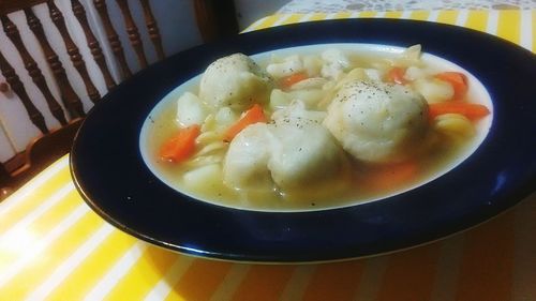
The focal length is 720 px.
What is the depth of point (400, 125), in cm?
32.3
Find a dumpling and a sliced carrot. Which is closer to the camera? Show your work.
Dumpling: at (283, 151), depth ≈ 31.7 cm
Sliced carrot: at (458, 109), depth ≈ 35.2 cm
Comparison: 31.7 < 35.2
Closer to the camera: dumpling
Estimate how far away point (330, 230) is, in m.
0.27
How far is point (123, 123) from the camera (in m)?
0.38
